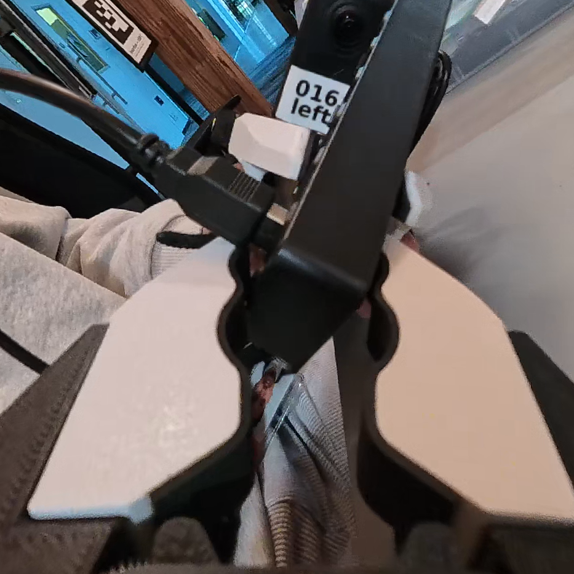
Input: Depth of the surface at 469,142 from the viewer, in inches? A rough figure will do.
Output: 13 inches
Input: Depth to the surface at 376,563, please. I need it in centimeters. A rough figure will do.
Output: 18 centimeters
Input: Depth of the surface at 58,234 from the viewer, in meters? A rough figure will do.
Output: 0.40 meters
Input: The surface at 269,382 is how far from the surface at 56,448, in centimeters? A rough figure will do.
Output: 27 centimeters
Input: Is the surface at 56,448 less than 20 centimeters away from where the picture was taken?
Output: Yes
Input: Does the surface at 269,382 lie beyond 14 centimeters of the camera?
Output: Yes
